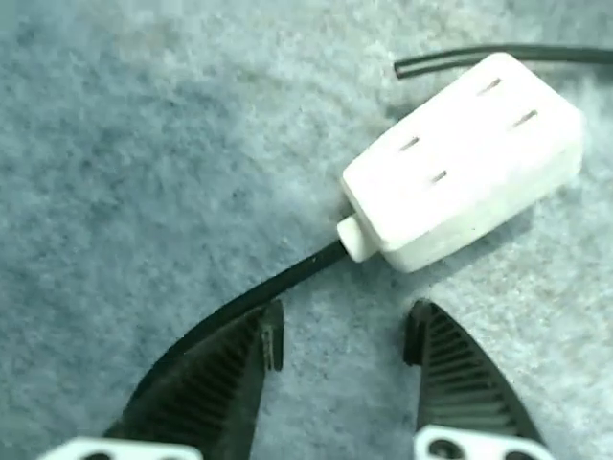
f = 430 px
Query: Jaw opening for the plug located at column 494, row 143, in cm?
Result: ~3.4 cm
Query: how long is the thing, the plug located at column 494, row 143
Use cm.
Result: ~5.8 cm
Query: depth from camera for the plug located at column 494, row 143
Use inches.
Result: ~3.7 in
